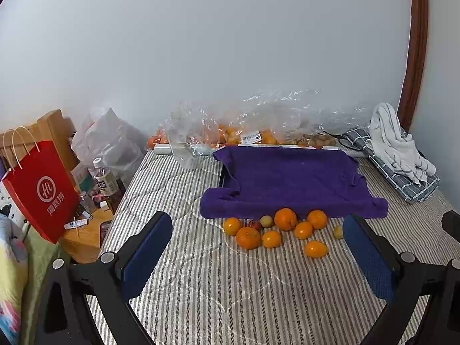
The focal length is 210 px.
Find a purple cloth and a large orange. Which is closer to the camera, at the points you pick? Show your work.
Purple cloth: pixel (267, 179), depth ≈ 48.1 cm
Large orange: pixel (284, 217), depth ≈ 35.0 cm
Compare the depths: 35.0 < 48.1
Closer: large orange
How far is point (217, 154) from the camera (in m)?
0.50
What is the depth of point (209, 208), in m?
0.37
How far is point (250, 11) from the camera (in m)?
0.50
